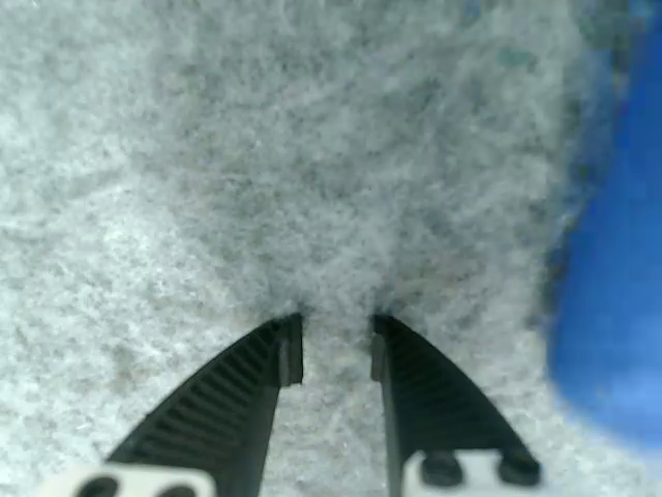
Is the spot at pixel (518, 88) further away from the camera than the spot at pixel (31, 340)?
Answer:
No.
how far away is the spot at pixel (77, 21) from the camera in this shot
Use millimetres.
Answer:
104 millimeters.
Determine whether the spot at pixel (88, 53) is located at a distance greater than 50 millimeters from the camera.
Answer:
Yes.
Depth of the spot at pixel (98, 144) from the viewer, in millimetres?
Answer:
120 millimeters.
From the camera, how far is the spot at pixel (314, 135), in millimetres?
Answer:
119 millimeters.
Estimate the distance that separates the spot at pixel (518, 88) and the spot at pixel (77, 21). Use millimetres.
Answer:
102 millimeters.
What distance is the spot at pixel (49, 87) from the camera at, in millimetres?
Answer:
112 millimeters.
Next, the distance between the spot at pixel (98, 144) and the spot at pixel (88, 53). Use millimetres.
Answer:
22 millimeters.
